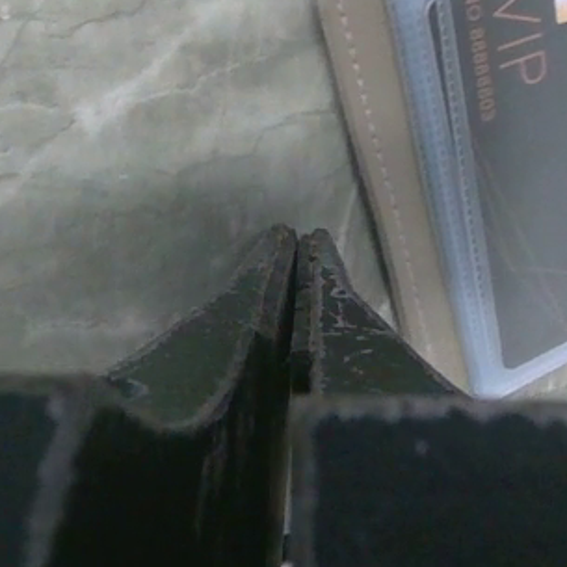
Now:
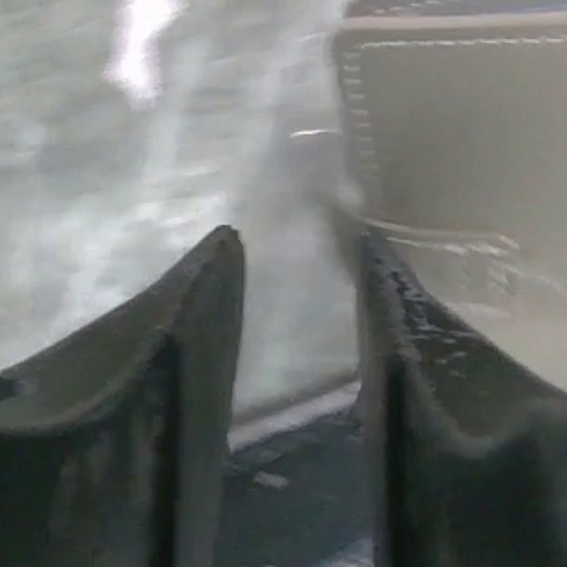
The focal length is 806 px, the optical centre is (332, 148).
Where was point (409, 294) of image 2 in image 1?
on the gripper
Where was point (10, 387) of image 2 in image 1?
on the gripper
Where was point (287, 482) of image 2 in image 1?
out of view
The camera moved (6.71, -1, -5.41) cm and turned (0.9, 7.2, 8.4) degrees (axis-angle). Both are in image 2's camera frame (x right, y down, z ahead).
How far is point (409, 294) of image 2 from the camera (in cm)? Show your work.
Match in image 1: it moves with the camera, so can't triangulate
Depth by eye ~ 10.8 cm
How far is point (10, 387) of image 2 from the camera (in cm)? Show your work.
Match in image 1: it moves with the camera, so can't triangulate
Depth by eye ~ 7.6 cm
